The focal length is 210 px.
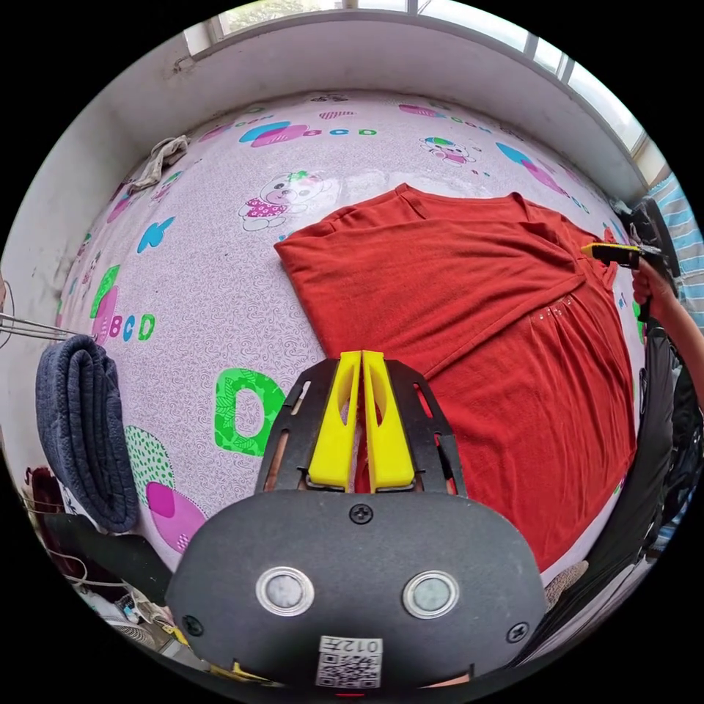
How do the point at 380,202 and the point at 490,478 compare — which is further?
the point at 380,202

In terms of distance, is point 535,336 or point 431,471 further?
point 535,336

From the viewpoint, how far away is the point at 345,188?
0.23m

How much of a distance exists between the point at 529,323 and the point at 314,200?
0.31 meters

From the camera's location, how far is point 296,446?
7.0 cm

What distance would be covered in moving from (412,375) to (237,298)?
203 millimetres

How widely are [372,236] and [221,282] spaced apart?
18.4 cm

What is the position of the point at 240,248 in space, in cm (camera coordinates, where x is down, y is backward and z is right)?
(-13.6, -21.4, -14.4)

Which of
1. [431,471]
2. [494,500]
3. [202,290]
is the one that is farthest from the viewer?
[202,290]

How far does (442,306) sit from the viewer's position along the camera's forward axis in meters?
0.19

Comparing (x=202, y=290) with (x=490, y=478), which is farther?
(x=202, y=290)

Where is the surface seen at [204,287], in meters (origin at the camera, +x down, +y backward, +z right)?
(-0.085, -0.205, -0.186)

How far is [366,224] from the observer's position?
210 mm

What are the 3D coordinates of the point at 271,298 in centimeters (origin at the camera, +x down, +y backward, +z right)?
(-6.2, -20.1, -8.9)

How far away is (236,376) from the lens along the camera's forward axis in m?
0.19

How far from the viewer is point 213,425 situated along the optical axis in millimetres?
178

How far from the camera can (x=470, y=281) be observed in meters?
0.19

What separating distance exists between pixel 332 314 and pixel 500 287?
186 mm

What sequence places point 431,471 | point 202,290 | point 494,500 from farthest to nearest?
point 202,290 > point 494,500 > point 431,471

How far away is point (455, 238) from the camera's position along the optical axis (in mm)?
205

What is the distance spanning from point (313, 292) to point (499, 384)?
20.5cm

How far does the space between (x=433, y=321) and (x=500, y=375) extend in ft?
0.30

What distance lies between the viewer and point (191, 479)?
0.546 feet
